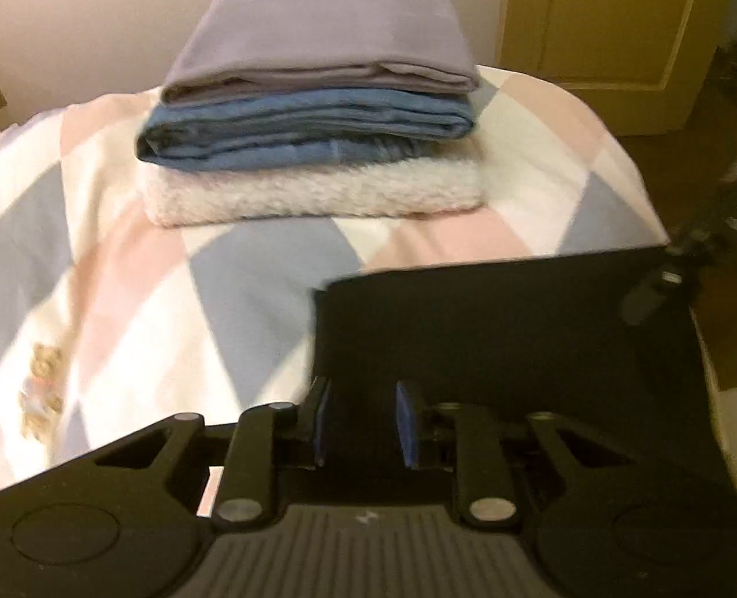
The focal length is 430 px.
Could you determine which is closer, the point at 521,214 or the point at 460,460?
the point at 460,460

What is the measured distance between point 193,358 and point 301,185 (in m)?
0.147

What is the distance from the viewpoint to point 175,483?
0.067 m

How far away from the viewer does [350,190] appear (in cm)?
31.3

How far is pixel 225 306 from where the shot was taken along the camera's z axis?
278mm

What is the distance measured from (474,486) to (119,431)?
261 mm

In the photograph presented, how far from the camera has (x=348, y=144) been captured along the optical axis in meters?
0.291

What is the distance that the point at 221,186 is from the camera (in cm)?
31.1

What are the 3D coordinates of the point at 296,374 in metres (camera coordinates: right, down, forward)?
(-0.043, 0.046, 0.254)

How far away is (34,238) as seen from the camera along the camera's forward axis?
0.313 meters

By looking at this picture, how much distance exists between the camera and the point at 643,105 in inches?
43.86

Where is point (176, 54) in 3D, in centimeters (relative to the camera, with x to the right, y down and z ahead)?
(-65.0, -81.4, 116.9)

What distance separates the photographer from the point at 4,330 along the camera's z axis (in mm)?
276

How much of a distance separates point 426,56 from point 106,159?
1.092 feet

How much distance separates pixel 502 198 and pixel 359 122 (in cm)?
12.2

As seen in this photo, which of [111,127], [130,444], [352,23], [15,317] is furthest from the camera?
[111,127]

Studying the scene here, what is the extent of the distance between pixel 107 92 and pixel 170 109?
143.3cm

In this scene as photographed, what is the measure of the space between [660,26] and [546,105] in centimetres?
104.2

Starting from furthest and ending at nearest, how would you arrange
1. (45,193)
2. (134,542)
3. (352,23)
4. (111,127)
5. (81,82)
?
(81,82)
(111,127)
(45,193)
(352,23)
(134,542)

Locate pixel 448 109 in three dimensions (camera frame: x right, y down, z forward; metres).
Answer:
(0.055, -0.129, 0.271)

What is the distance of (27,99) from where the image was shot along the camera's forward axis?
117.2cm

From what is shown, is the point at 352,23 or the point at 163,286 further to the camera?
the point at 163,286

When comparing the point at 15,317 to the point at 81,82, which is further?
the point at 81,82
